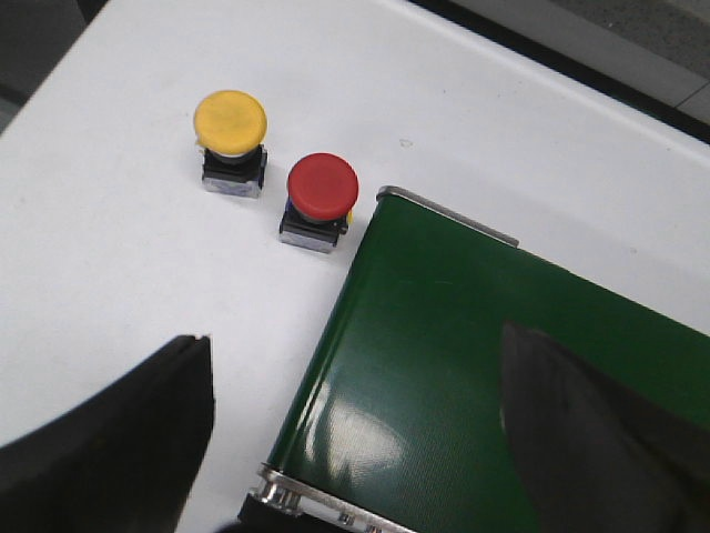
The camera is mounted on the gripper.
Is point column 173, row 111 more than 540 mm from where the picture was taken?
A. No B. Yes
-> A. No
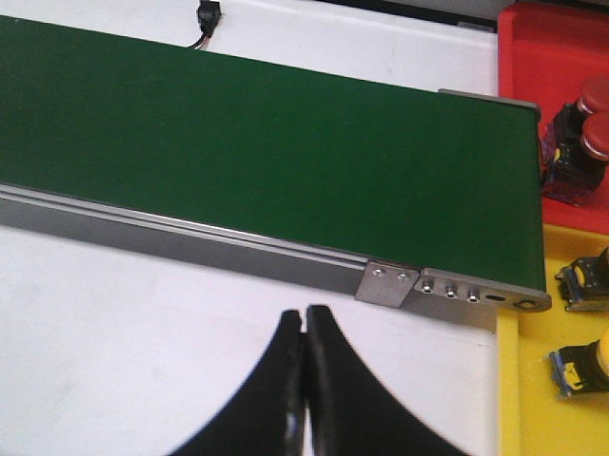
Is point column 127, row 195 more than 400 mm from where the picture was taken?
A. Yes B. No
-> B. No
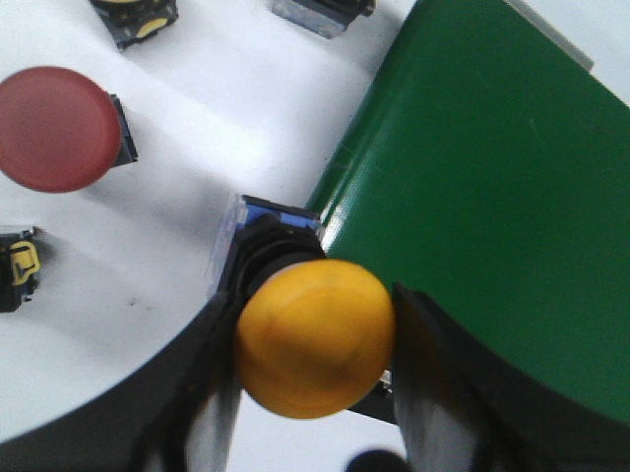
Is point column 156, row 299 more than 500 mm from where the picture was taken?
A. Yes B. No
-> B. No
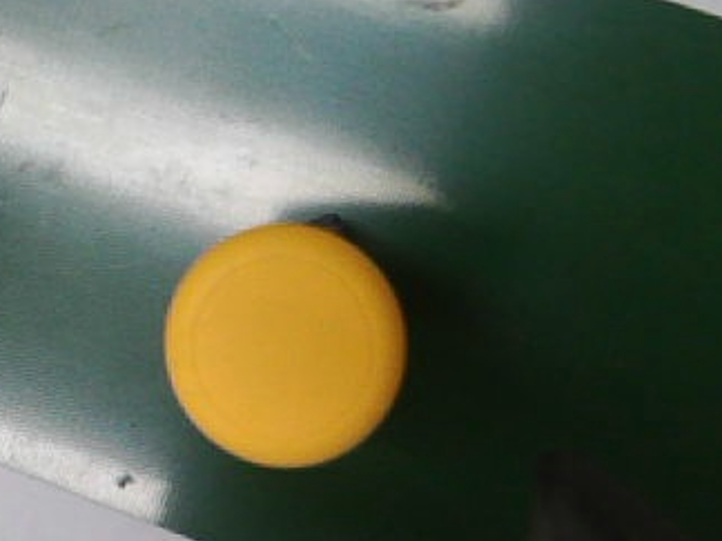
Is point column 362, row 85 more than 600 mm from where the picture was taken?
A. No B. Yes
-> A. No
